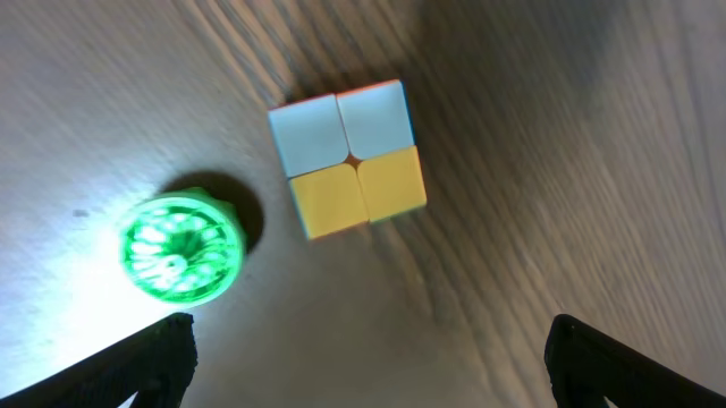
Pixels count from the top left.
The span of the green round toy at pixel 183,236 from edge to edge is 0.049 m.
